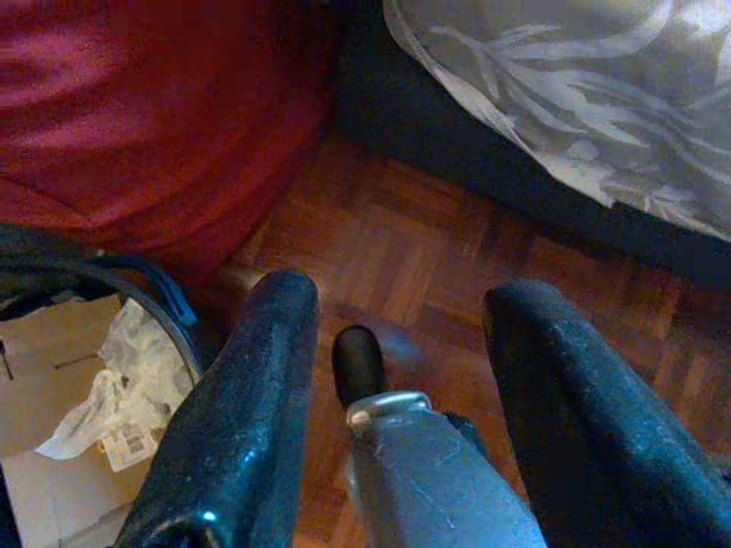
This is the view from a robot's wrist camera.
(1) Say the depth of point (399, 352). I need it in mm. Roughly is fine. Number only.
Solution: 672
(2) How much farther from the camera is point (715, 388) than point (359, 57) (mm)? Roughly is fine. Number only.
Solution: 246
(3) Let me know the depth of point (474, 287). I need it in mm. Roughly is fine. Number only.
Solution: 684
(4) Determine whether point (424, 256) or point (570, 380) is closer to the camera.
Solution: point (570, 380)
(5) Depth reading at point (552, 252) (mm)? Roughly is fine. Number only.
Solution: 696
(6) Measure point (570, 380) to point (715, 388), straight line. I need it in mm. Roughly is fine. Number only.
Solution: 836
